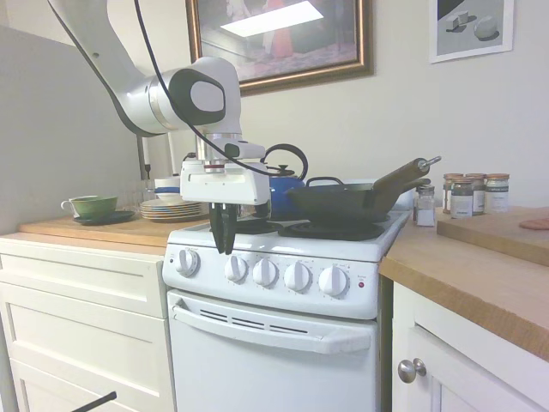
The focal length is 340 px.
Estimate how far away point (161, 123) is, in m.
0.540
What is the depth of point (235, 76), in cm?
60.4
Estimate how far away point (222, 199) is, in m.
0.622
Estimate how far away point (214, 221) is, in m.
0.650
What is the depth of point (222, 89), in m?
0.557
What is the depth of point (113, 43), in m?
0.527
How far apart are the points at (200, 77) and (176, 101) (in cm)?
5.4
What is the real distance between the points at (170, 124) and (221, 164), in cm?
11.5
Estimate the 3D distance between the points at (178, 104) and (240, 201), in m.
0.189
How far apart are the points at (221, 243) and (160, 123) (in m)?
0.241
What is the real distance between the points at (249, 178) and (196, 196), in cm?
13.7
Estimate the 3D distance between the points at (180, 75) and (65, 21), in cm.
16.5
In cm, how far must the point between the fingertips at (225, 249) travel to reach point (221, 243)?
1.8
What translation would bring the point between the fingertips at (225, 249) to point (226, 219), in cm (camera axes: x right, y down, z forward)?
0.5, -5.9, -2.6
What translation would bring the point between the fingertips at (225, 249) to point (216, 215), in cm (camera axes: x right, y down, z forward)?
-1.4, -6.7, -1.3
